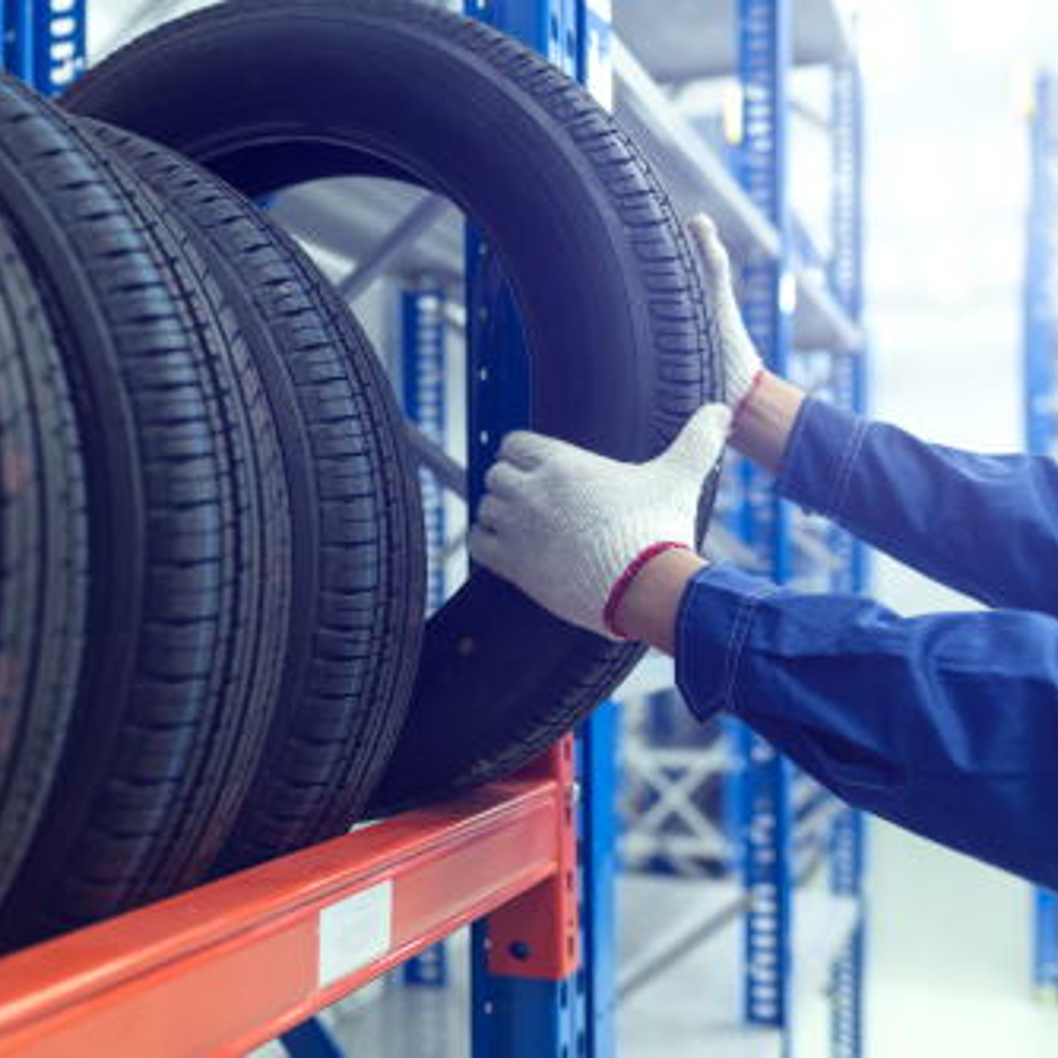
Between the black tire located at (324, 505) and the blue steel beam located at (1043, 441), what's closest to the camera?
black tire
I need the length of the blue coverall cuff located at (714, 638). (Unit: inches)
4.5
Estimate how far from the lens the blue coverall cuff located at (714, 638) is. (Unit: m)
1.150
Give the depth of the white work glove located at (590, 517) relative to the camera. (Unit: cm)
117.3
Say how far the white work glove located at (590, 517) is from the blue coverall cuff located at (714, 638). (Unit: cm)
12.8
